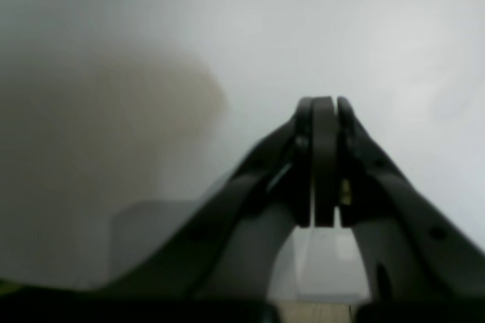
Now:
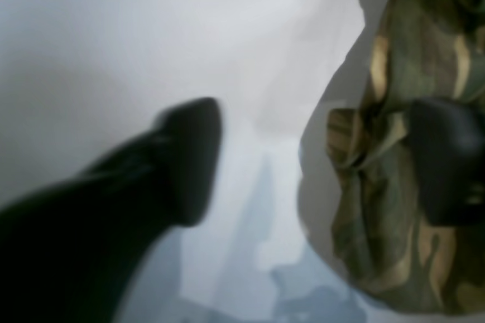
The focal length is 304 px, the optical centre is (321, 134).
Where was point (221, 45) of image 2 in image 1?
out of view
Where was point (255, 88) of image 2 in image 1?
out of view
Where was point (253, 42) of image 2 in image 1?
out of view
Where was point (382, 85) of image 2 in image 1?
out of view
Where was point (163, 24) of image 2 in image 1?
out of view
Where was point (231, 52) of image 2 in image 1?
out of view
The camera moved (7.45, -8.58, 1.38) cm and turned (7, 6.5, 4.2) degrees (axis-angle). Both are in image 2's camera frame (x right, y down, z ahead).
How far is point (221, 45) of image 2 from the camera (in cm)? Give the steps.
Match in image 1: out of view, so can't triangulate
Depth ≈ 16.5 cm
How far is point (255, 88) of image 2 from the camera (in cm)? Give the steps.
Match in image 1: out of view, so can't triangulate
Depth ≈ 16.4 cm
